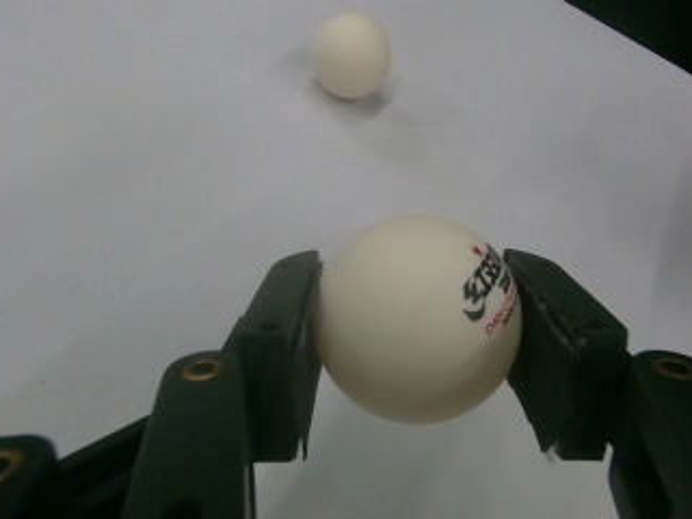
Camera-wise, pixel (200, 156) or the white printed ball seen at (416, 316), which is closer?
The white printed ball seen at (416, 316).
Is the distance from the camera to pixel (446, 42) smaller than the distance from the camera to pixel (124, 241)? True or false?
False.
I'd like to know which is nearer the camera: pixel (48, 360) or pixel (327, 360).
Pixel (327, 360).
